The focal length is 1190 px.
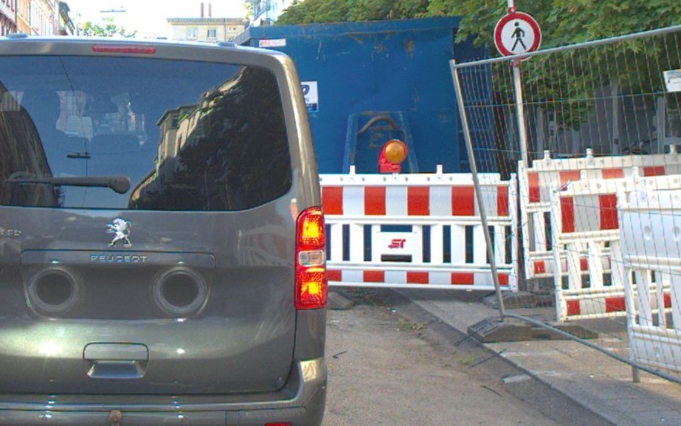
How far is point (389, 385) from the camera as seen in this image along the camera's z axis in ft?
24.8

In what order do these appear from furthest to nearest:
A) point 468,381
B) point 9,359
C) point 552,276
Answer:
point 552,276 > point 468,381 > point 9,359

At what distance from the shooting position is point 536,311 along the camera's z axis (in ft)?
33.5

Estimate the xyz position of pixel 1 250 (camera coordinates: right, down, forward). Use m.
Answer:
(-1.33, 0.15, 4.60)

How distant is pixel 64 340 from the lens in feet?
15.4

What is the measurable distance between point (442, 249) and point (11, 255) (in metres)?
8.49

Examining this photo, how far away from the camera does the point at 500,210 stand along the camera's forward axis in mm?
10696

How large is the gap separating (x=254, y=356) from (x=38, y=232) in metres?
1.00

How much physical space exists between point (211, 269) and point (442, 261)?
26.5 feet

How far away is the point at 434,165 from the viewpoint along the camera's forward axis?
1266cm

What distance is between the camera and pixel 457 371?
8076 mm

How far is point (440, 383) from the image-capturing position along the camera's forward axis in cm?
772

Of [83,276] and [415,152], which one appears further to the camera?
[415,152]

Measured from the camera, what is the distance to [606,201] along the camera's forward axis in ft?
29.9

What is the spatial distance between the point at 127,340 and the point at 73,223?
1.63 feet

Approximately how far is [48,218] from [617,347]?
498cm

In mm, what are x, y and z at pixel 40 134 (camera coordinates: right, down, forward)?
(-1206, -296, 4701)

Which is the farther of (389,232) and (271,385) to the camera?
(389,232)

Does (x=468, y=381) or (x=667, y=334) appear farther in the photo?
(x=468, y=381)

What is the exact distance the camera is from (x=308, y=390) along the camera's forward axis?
4869 mm

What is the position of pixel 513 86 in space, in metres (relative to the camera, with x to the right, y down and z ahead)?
(2.69, -1.89, 19.00)

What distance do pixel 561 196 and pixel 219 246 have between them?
477 cm

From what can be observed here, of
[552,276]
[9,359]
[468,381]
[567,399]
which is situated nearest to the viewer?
[9,359]
